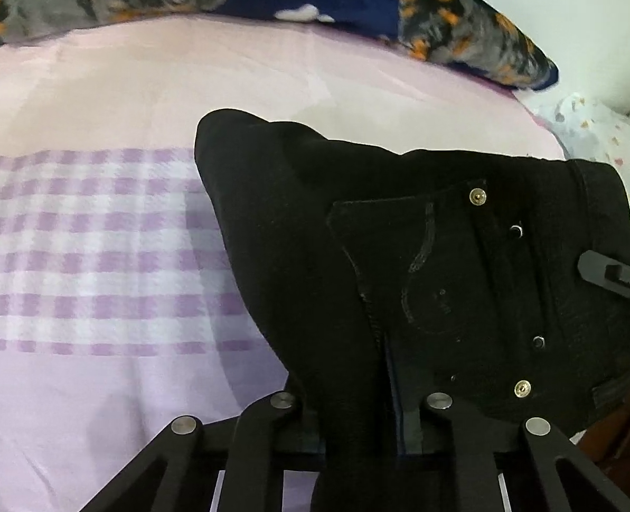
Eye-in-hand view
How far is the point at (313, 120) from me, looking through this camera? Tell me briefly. Relative to the camera, the point at (313, 120) sits at a depth of 25.2 cm.
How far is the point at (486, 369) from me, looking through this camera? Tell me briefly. Relative to the camera, the point at (486, 369) sits at a depth of 10.9 cm.
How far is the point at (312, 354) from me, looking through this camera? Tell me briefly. Relative to the camera, the point at (312, 354) sits at a depth of 8.5 cm.
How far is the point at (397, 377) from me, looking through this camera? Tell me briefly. Relative to the camera, the point at (397, 377) sits at a depth of 7.9 cm.
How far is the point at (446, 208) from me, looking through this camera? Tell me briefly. Relative to the camera, the point at (446, 208) sits at a depth of 12.5 cm.
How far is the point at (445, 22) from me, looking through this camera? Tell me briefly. Relative to the camera, the point at (445, 22) sits at a depth of 33.2 cm.
